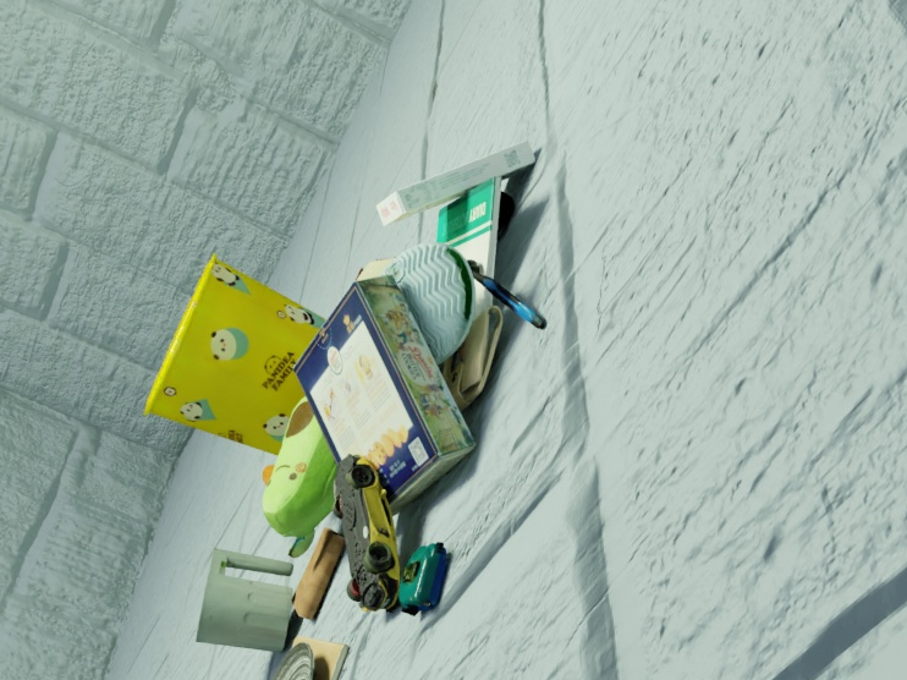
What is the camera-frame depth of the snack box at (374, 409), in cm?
104.9
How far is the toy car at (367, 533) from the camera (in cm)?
102.9
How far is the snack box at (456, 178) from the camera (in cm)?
118.4
